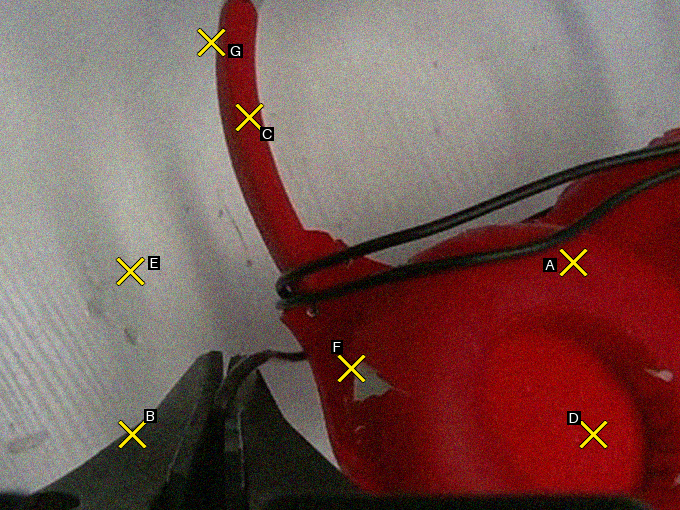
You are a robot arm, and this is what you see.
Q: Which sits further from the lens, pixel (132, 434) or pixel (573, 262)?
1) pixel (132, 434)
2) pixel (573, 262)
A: 2
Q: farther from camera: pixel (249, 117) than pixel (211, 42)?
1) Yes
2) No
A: 2
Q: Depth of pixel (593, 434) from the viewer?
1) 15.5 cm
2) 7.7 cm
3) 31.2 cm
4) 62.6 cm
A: 1
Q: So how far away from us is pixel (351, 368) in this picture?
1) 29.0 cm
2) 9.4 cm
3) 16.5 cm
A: 3
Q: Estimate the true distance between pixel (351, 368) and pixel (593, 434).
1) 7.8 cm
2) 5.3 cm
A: 2
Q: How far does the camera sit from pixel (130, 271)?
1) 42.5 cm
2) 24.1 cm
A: 2
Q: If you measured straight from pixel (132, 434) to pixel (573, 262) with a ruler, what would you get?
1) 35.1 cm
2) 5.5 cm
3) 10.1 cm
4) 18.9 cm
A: 3
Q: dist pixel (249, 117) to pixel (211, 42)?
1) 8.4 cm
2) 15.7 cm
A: 1
